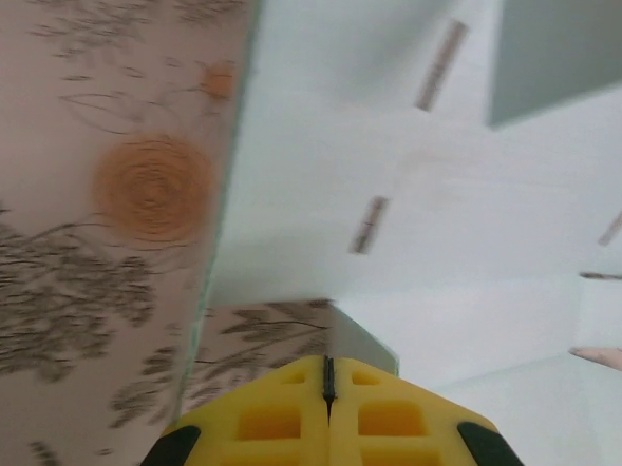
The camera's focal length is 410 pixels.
- How far back from pixel (212,415) is pixel (95,43) along the optical axis? Roughly is fine.
- about 9 cm
- How far back from pixel (123,343) is pixel (522,304) along the optical axis? Roughly is fine.
- about 5 cm
- How far back from pixel (229,380) is pixel (560,463) along the optical axis? Roughly is fine.
- about 4 cm
- Looking at this photo, what's the depth of pixel (132,166)? Roughly is fine.
- about 15 cm
